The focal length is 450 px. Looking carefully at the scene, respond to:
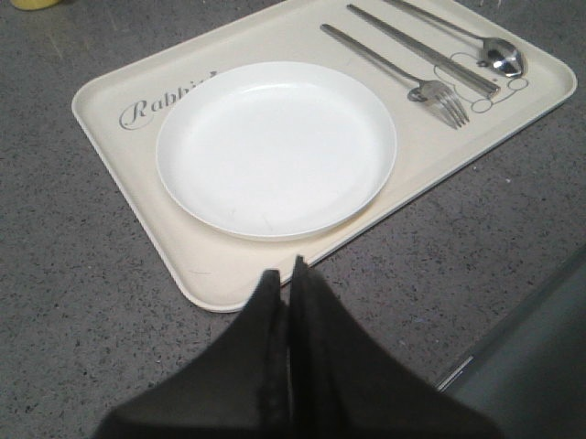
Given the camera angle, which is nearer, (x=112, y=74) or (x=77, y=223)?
(x=77, y=223)

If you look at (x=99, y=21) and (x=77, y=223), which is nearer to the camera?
(x=77, y=223)

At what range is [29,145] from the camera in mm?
380

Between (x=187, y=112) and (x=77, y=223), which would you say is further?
(x=187, y=112)

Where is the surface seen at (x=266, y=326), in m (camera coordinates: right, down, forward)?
(-0.005, 0.025, 0.087)

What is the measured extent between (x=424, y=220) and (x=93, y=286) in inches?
9.04

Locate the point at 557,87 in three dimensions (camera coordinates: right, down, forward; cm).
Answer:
(23.0, -9.8, 39.5)

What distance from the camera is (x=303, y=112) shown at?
38.5 cm

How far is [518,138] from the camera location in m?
0.36

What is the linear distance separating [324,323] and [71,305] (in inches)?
10.07

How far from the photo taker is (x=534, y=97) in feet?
1.28

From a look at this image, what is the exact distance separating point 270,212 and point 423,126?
0.493 feet

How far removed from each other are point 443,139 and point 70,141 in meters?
0.31

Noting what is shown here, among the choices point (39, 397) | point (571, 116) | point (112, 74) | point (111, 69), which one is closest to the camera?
point (39, 397)

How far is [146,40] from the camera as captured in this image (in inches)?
18.32

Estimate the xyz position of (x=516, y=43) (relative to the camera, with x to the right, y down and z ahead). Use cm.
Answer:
(21.0, -14.7, 42.6)

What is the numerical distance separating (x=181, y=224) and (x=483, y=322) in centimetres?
20.9

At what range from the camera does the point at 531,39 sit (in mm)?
437

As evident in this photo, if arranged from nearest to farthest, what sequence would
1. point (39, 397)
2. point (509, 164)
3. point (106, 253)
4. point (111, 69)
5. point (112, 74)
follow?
point (39, 397) → point (106, 253) → point (509, 164) → point (112, 74) → point (111, 69)

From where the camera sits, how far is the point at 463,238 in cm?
30.9

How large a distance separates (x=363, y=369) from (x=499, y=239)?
26.9cm

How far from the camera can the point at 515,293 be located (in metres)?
0.28

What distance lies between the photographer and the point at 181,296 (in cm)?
29.1
